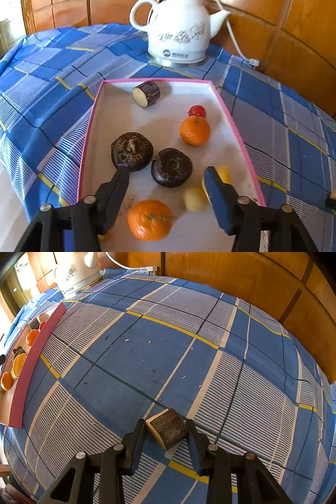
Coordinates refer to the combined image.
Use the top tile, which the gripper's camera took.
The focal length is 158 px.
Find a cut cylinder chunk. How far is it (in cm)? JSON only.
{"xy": [146, 93], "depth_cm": 22.0}
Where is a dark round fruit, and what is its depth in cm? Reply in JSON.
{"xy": [171, 167], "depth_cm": 15.8}
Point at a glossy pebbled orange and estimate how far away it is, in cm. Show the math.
Pixel: (194, 131)
Edge pixels: (179, 131), (210, 131)
Size in the image = 210 - 179 = 31 px
True size ≈ 3.9 cm
Depth = focal length × true size / size in the image = 158 × 3.9 / 31 = 19.9 cm
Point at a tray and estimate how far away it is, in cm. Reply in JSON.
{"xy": [233, 125], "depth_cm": 20.1}
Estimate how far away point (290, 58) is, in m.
0.342
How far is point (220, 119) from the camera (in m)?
0.230
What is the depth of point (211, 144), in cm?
21.0
